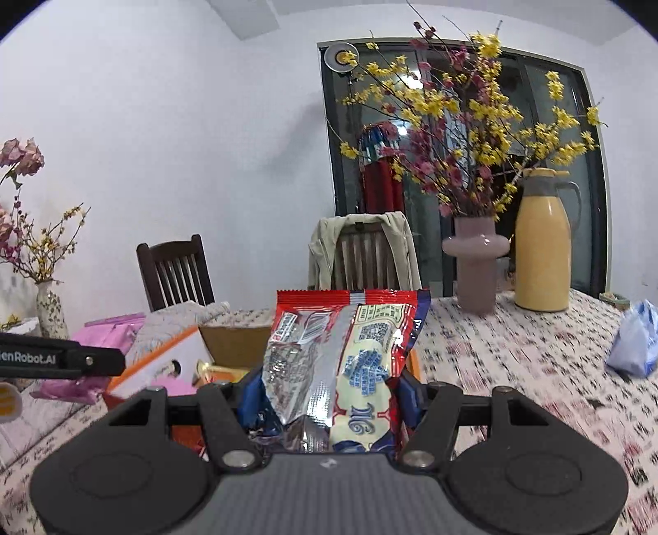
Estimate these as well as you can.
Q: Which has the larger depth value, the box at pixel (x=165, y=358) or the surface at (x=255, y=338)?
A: the surface at (x=255, y=338)
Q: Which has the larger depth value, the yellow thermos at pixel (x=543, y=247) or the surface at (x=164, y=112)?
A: the surface at (x=164, y=112)
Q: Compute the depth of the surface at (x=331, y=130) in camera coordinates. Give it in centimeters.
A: approximately 191.3 cm
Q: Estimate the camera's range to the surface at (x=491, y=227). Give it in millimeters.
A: approximately 555 mm
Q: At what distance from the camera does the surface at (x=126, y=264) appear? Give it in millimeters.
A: approximately 869 mm
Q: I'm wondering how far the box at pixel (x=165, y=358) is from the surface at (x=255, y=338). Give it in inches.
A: approximately 5.5 in
